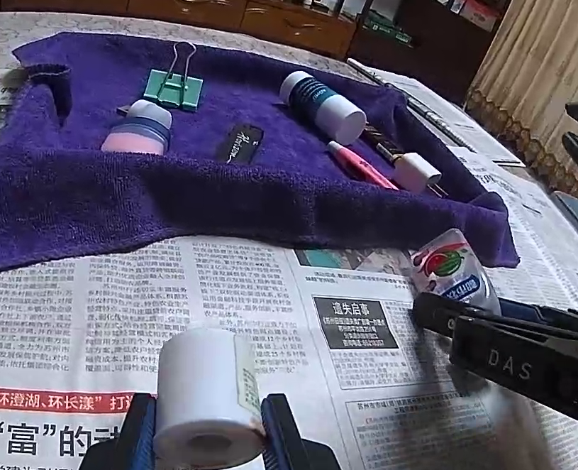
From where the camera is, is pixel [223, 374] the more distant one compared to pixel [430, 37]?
No
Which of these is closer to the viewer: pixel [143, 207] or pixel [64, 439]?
pixel [64, 439]
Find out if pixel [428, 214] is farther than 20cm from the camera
Yes
